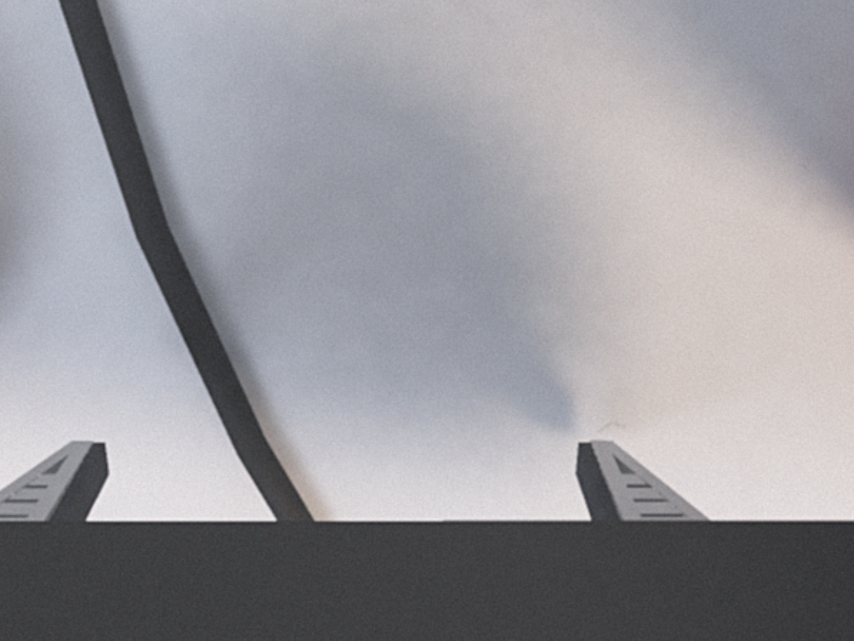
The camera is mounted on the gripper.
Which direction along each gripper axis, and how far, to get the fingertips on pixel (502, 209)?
Right by 2.4 centimeters, up by 3.4 centimeters, forward by 1.3 centimeters.
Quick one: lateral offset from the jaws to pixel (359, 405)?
Right by 0.2 centimeters.
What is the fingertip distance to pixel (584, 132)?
5.9 centimeters.
